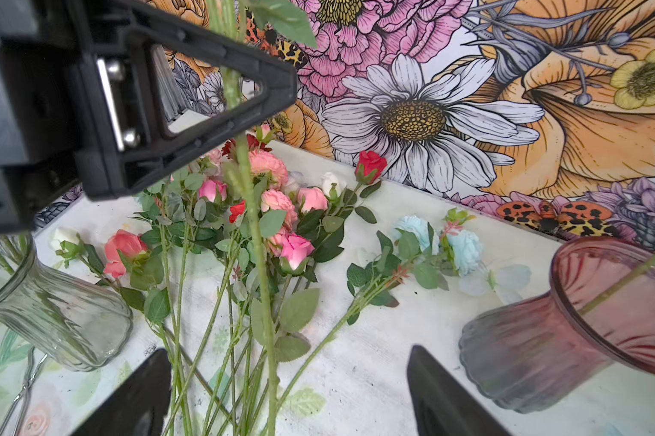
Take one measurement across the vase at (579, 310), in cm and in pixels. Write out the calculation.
True span ≈ 11.1 cm
Opposite edges: (567, 243), (592, 376)
Span in the image = √((592 - 567)² + (376 - 243)²) = 135 px
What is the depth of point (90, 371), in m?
0.404
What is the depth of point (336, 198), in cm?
53.0
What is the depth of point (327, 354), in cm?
40.2
